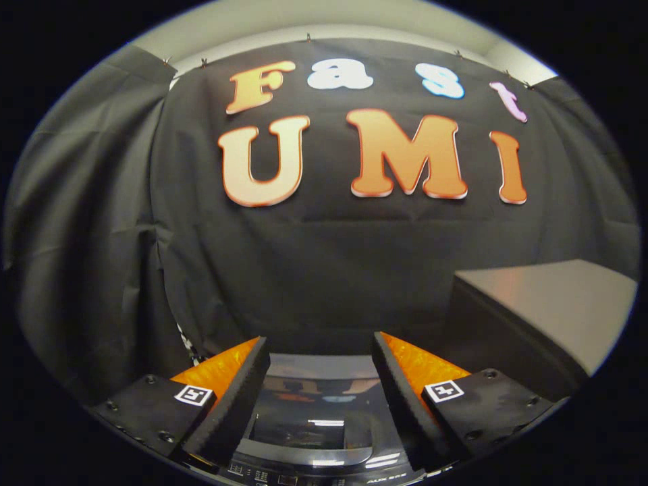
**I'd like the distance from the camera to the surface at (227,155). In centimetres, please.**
65.9 centimetres from the camera.

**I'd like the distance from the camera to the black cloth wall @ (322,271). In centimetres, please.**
That's 65.1 centimetres.

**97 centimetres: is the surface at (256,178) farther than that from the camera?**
no

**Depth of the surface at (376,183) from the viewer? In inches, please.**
Its depth is about 23.5 inches.

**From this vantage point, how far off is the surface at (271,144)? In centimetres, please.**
63.7 centimetres or so.

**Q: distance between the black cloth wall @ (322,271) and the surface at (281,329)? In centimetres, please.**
My estimate is 28.9 centimetres.

